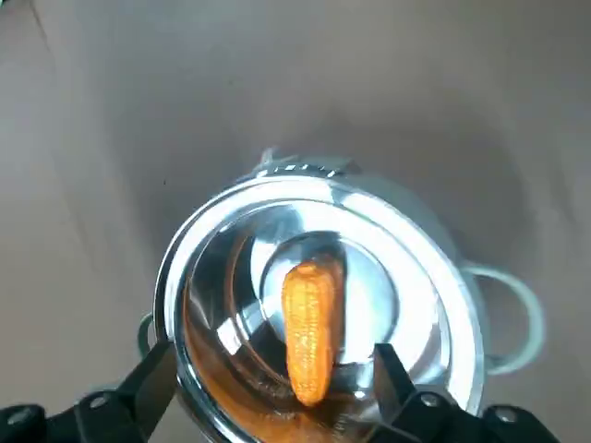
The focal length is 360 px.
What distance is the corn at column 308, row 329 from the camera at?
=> 0.294 m.
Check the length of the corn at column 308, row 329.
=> 0.129 m.
